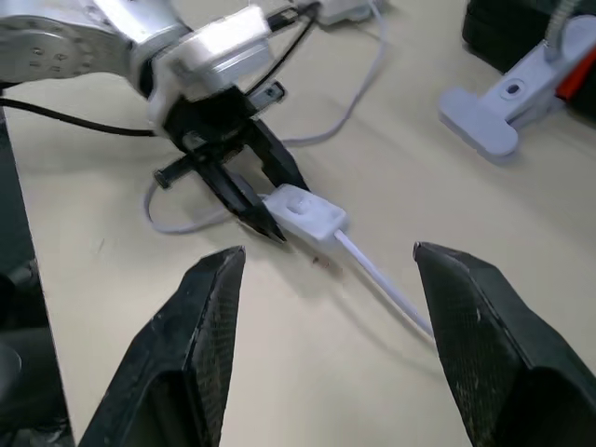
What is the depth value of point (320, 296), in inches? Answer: 9.5
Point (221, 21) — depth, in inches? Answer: 6.9
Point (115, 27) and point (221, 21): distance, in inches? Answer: 3.8
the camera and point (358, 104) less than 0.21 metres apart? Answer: no
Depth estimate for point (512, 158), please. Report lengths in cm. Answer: 29.7
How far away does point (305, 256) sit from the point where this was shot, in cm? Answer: 25.9
